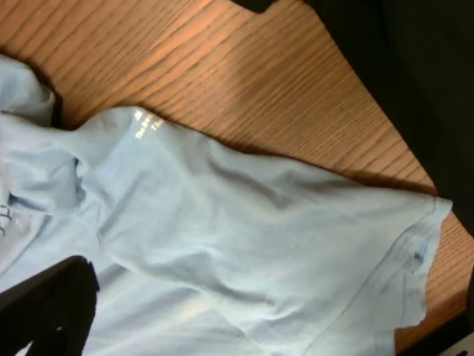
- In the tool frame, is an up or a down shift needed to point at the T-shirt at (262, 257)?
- down
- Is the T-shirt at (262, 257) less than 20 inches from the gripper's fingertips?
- yep
